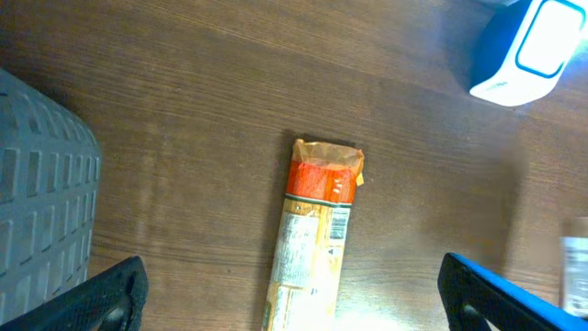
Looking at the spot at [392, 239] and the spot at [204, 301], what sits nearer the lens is the spot at [204, 301].
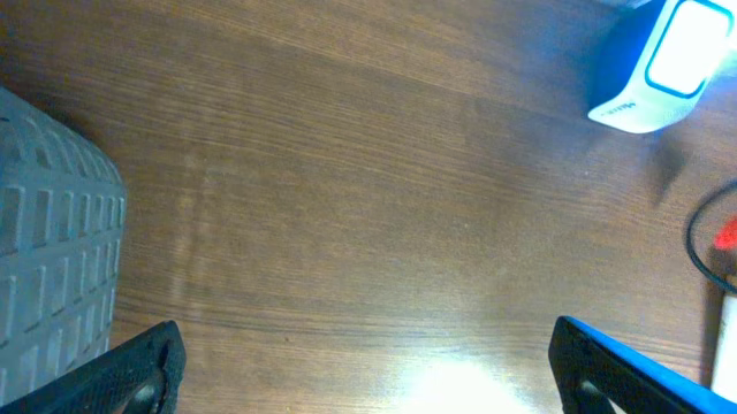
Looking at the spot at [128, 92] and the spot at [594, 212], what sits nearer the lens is the spot at [128, 92].
